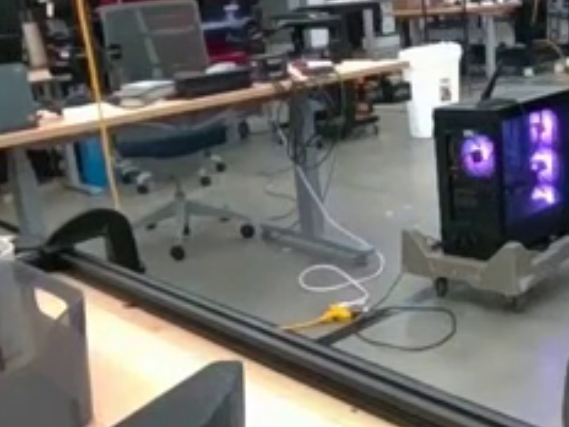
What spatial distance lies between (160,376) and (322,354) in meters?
0.121

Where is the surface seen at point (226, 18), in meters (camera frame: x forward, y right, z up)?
(3.446, -0.240, 0.827)

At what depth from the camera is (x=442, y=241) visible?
2.593m

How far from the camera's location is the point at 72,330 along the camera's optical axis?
0.490m

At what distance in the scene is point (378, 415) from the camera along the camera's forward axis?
0.470 metres

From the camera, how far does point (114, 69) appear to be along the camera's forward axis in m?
2.963

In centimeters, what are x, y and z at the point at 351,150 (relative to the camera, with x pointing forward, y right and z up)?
(466.8, 40.1, 36.1)

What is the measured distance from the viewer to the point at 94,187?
3.930 m

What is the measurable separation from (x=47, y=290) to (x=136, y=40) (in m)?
2.501

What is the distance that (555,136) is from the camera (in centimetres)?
254.0

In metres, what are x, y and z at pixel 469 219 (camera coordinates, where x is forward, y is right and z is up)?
(2.500, 0.590, -0.021)

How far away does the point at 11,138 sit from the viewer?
2.243m

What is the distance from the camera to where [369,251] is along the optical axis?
9.577 feet

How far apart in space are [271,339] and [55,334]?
15.5cm

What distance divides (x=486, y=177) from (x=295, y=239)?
0.916 m

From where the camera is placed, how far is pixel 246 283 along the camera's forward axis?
286.9 cm

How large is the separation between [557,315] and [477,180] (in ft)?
1.569
